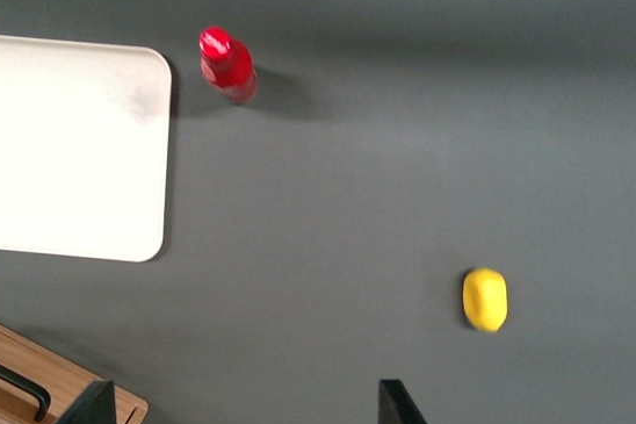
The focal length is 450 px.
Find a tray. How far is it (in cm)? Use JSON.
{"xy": [30, 141], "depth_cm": 56.9}
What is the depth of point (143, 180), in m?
0.576
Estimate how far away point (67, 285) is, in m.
0.597
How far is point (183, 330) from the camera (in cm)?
60.6
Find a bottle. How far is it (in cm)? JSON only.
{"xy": [226, 66], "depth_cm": 40.6}
